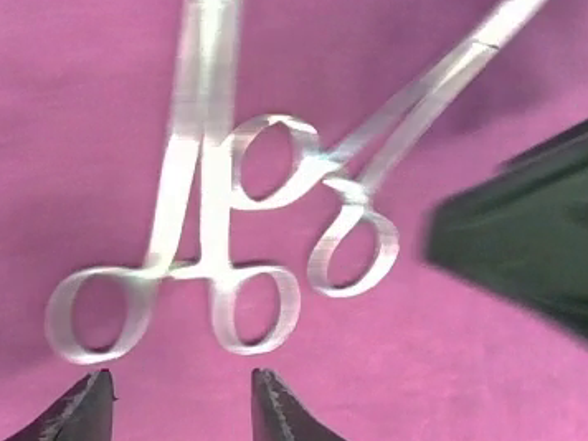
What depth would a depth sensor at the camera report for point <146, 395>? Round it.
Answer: I'd say 18cm.
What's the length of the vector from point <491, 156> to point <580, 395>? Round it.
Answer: About 12cm apart.
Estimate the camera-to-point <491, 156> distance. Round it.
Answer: I'd say 21cm.
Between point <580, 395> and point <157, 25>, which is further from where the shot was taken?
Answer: Point <580, 395> is deeper.
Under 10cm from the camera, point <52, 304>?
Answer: No
